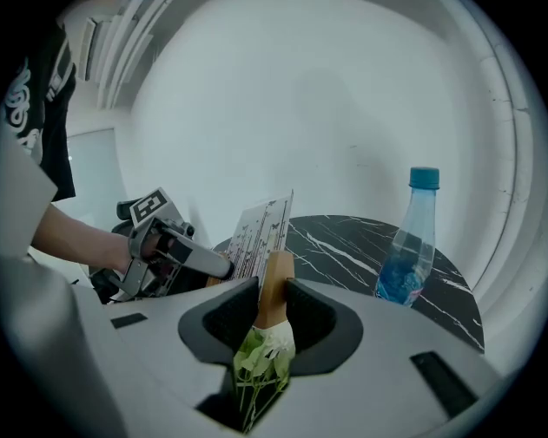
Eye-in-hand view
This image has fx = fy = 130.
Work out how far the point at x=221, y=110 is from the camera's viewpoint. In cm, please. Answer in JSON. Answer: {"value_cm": 58.6}
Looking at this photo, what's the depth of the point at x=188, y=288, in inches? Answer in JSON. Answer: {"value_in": 5.6}
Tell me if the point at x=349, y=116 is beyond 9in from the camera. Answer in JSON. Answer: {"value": true}
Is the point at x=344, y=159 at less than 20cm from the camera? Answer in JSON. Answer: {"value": false}
